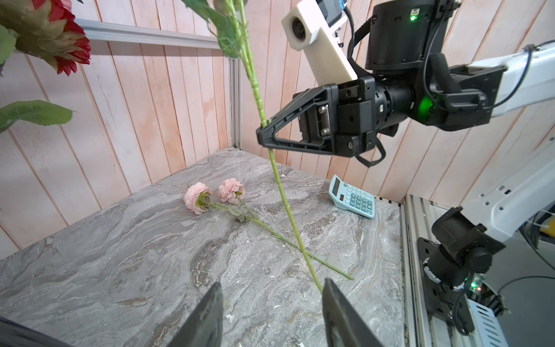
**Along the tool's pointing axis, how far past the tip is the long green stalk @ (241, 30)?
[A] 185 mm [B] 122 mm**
[B]

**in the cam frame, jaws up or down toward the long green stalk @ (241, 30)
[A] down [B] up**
[B]

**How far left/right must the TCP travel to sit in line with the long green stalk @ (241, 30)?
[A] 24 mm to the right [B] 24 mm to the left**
[B]

